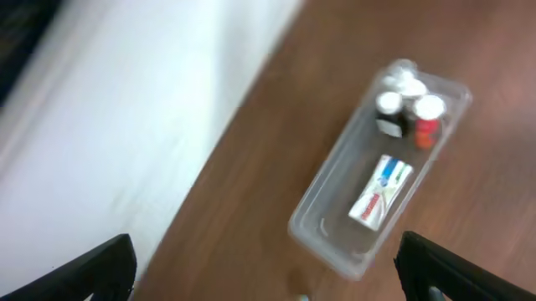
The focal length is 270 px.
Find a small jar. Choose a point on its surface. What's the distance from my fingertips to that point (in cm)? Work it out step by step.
Where the fingertips would meet: at (266, 247), depth ≈ 9.5 cm
Small jar: at (391, 121), depth ≈ 43.4 cm
Forward = object depth - fingertip depth = 43.4 - 9.5 = 33.9 cm
Right of the fingertips ≈ 19.7 cm
Down from the fingertips ≈ -8.1 cm
Total distance = √(forward² + right² + down²) = √(33.9² + 19.7² + (-8.1)²) = 40.0 cm
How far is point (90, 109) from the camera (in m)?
0.45
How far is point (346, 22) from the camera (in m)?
0.61
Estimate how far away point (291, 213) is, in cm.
54.2
